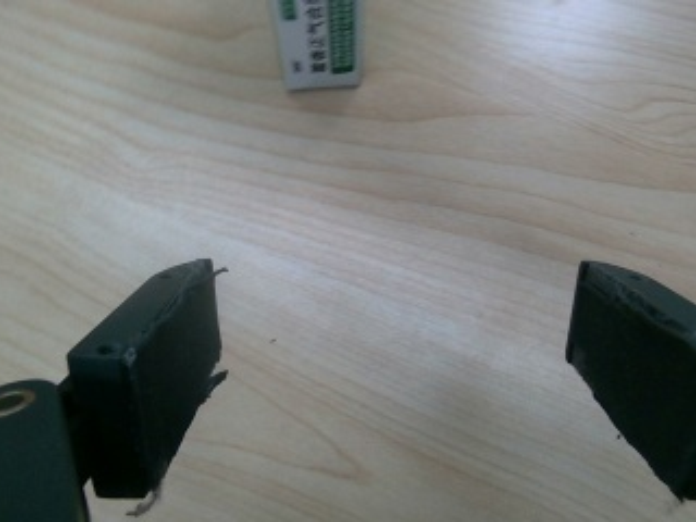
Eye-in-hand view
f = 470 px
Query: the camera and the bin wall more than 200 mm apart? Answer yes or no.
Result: bin wall not found
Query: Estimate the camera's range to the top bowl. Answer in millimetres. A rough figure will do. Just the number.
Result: not found
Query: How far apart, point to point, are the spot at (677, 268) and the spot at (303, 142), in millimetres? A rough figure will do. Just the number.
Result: 130
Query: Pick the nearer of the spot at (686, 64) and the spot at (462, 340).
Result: spot at (462, 340)
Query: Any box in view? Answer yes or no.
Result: yes
